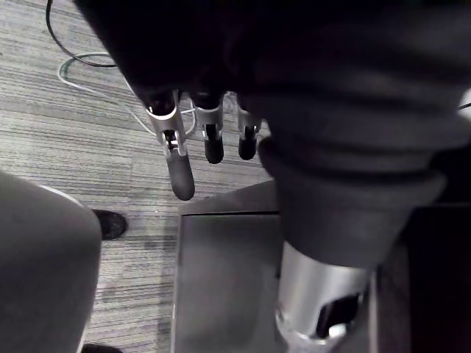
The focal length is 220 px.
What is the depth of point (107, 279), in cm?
50.4
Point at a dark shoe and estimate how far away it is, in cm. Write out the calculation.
Location: (113, 224)
Endpoints: (108, 211), (117, 237)
Size in pixels = √((117 − 108)² + (237 − 211)²) = 28 px
Real size ≈ 6.4 cm
Distance from the camera = focal length × real size ÷ size in pixels = 220 × 6.4 ÷ 28 = 50.3 cm
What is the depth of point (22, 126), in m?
0.472
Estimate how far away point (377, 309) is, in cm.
8.8
